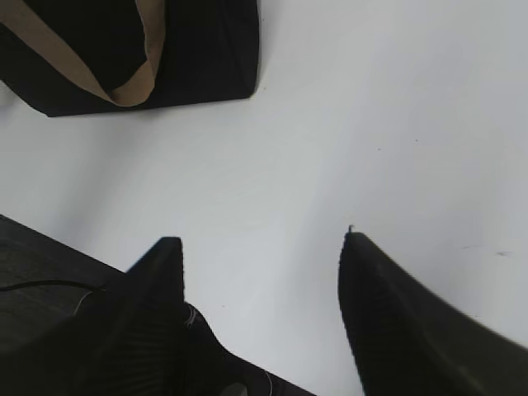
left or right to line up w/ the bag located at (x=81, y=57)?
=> Left
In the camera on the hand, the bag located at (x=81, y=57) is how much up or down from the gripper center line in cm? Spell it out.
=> Up: two centimetres
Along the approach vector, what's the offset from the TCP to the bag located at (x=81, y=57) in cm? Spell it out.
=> Thirty centimetres
